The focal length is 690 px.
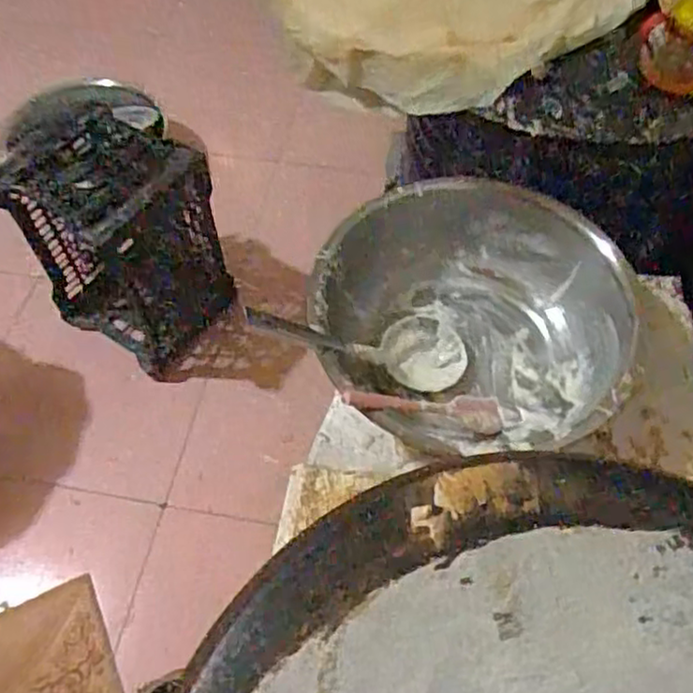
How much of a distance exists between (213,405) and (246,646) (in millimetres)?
1102

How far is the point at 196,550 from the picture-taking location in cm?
136.8

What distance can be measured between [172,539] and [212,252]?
2.006ft

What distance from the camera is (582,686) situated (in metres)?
0.435

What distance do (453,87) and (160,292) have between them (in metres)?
0.905

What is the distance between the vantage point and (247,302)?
5.203 feet

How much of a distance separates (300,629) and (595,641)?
0.192 meters

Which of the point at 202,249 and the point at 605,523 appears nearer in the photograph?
the point at 605,523

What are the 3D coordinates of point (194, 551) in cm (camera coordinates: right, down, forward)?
(-30.0, 40.3, 136.7)

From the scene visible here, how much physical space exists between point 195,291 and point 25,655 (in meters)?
0.793

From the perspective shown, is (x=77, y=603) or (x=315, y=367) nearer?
(x=77, y=603)

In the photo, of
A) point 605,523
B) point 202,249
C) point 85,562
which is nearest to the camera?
point 605,523

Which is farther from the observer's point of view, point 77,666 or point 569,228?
point 77,666

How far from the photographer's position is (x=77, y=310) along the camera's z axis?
1.612 metres

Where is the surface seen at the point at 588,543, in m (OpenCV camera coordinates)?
(0.169, 0.137, 0.483)

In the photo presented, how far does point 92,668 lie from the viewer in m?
1.244

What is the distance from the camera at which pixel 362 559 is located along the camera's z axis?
0.488 metres

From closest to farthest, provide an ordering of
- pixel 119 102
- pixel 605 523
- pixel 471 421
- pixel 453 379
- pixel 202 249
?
1. pixel 605 523
2. pixel 471 421
3. pixel 453 379
4. pixel 202 249
5. pixel 119 102

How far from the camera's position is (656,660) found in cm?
44.0

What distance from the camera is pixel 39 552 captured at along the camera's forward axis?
138.7 centimetres

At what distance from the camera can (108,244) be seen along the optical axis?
4.950 feet

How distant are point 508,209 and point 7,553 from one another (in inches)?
45.88

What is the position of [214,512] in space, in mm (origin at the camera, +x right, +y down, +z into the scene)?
(-267, 338, 1408)
